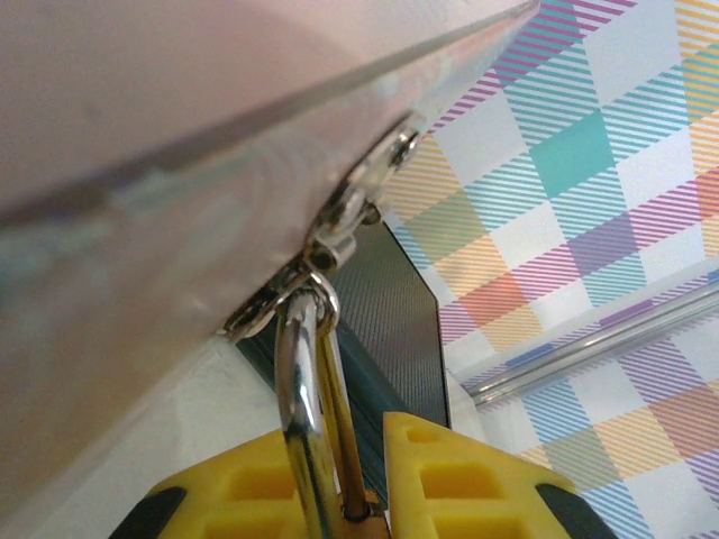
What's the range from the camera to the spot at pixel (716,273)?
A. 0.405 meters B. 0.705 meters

B

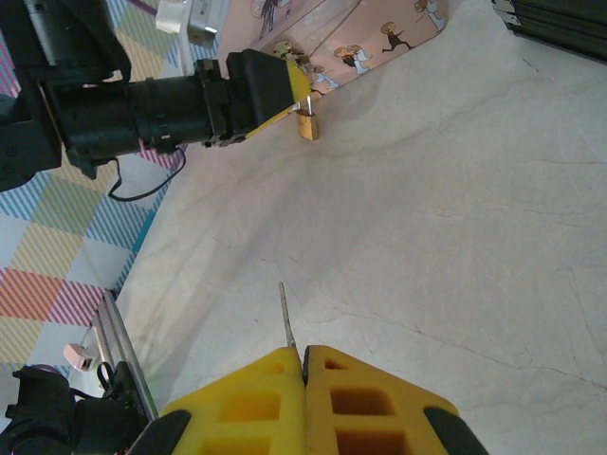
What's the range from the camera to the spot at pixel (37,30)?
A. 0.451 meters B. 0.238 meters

B

